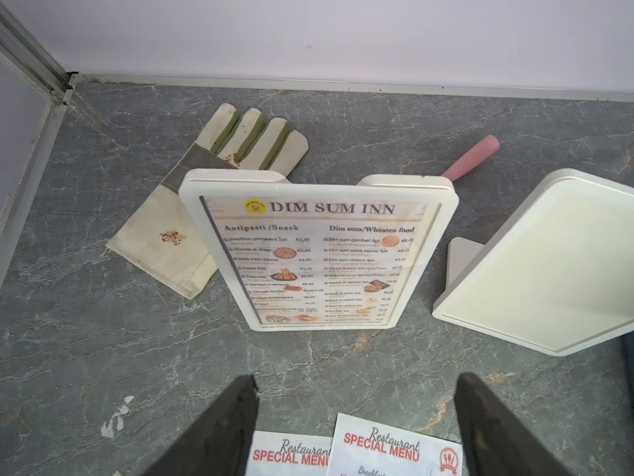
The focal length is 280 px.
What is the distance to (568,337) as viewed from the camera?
11.01 inches

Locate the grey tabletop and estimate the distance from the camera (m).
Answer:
(76, 332), 0.354 m

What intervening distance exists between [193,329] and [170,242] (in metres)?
0.107

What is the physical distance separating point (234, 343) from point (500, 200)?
1.346 feet

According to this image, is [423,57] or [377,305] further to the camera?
[423,57]

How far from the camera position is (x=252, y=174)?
0.557ft

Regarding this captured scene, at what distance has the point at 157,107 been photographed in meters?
0.457

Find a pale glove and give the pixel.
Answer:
(189, 228)

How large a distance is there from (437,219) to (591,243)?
120 millimetres

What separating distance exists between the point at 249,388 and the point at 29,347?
0.394m

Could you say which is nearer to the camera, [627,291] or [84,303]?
[627,291]

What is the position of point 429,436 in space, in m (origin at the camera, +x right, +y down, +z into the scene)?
(0.125, 0.205, 0.303)

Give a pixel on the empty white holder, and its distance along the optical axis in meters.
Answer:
(554, 262), 0.208 meters

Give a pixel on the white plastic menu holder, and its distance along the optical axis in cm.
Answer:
[319,189], 16.7 cm

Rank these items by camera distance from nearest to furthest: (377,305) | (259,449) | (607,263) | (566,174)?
(566,174) → (607,263) → (377,305) → (259,449)

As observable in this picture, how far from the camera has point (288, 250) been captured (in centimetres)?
21.4

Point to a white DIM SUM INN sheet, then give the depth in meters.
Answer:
[319, 262], 0.225 meters

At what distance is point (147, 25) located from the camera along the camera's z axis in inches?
16.68

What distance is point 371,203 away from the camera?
0.173 meters

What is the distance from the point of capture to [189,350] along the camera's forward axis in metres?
0.343

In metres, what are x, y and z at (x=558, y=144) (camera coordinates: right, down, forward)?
(0.406, -0.147, 0.426)

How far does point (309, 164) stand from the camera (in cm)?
42.0
